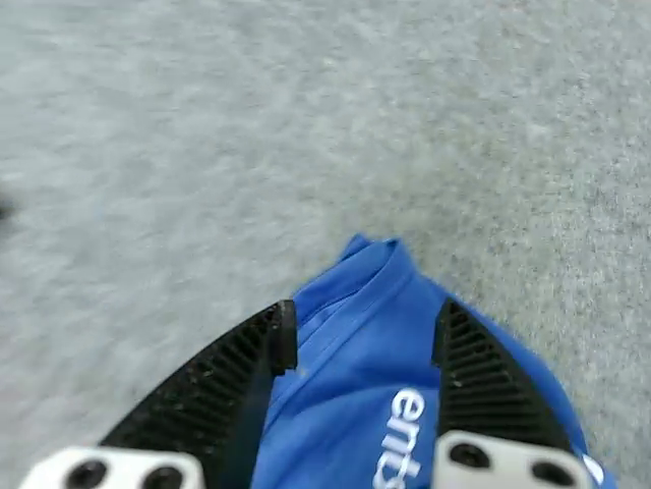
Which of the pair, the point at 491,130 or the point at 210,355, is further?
the point at 491,130

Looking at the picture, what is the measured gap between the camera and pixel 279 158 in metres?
0.26

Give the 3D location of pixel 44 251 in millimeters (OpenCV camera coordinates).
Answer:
(-131, 6, 227)

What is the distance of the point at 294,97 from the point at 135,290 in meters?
0.14

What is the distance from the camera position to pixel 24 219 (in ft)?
0.75

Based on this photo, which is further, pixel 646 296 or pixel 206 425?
pixel 646 296

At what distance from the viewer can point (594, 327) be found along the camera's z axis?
0.27 metres

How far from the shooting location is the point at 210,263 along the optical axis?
0.24 meters

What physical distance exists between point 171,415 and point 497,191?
23.7cm

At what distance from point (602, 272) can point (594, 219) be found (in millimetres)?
32

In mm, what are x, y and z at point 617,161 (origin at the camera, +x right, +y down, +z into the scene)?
(189, -48, 288)

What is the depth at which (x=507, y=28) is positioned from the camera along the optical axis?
11.46 inches

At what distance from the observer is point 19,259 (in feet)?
0.74

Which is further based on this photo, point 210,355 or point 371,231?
point 371,231

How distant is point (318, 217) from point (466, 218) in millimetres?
86

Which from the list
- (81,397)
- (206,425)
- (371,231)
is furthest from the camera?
(371,231)

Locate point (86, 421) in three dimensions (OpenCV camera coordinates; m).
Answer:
(-0.105, 0.085, 0.216)

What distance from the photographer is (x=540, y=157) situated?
27.9 centimetres

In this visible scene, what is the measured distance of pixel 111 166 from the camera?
0.24m

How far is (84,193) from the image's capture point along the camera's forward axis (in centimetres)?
23.4

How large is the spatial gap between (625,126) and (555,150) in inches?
2.14

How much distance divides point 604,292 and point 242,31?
0.26m

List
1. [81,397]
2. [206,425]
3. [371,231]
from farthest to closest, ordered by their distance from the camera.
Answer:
[371,231] > [81,397] > [206,425]
